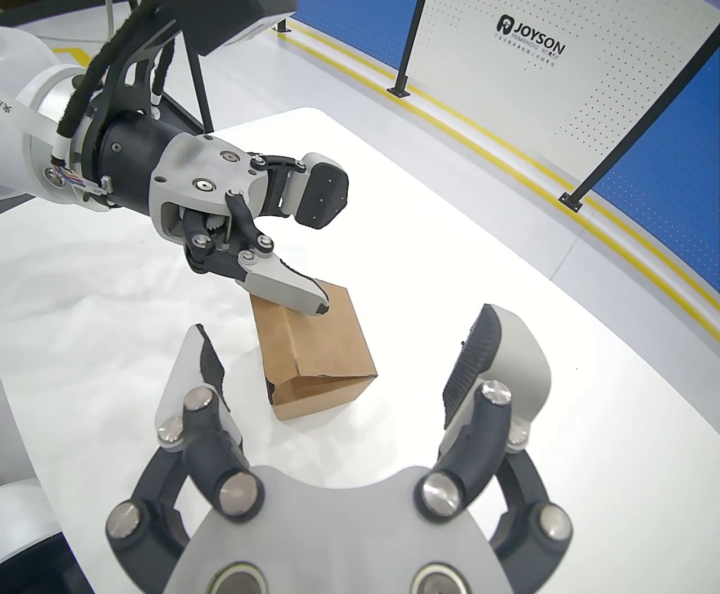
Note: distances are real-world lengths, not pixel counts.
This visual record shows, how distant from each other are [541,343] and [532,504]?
13.78 inches

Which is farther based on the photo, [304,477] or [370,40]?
[370,40]

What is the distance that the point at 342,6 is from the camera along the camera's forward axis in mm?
2087

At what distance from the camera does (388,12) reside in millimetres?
1922

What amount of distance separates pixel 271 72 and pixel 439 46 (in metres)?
1.258

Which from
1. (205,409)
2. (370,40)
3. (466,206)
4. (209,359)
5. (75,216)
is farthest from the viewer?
(370,40)

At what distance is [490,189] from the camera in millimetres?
1621

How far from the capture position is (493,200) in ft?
5.135

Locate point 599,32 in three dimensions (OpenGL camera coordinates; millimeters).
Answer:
(1294, 1394, -1214)

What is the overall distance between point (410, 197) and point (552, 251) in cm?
137.3

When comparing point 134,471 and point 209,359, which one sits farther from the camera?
point 134,471

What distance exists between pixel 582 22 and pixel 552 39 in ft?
0.549

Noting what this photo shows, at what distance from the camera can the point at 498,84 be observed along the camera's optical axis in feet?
5.581

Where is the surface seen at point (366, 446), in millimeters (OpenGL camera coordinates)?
(12, -143, -258)

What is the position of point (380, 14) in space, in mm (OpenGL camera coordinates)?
(217, 2216, -1963)

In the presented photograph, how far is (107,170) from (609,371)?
0.552 m

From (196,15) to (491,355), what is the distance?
0.558 feet

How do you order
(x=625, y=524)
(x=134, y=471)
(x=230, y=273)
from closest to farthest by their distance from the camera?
(x=230, y=273), (x=134, y=471), (x=625, y=524)

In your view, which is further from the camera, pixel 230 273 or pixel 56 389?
pixel 56 389

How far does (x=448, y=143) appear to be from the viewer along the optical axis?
1843 mm

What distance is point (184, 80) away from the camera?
1.667 metres

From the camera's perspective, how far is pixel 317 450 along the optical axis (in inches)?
9.81

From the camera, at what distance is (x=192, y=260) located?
5.85 inches
